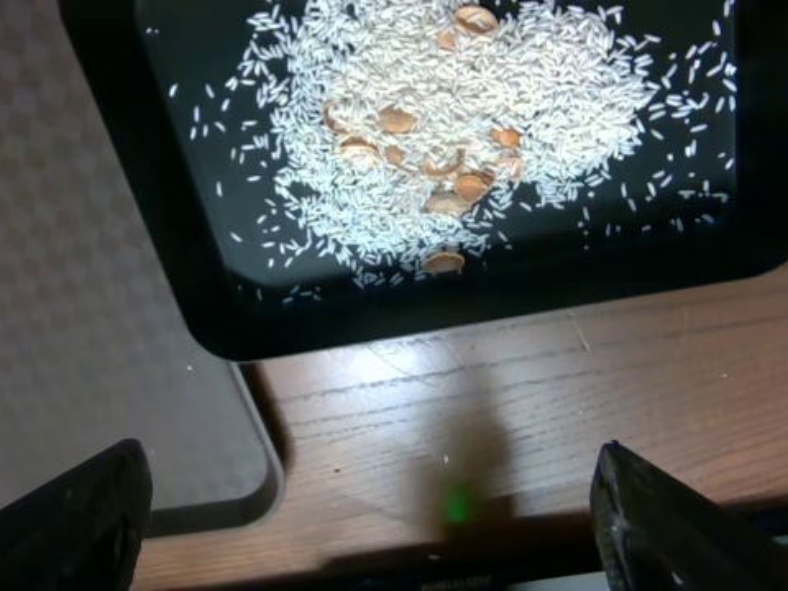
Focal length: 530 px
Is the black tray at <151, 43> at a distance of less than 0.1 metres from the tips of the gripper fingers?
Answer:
No
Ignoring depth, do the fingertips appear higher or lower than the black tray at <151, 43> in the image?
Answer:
Lower
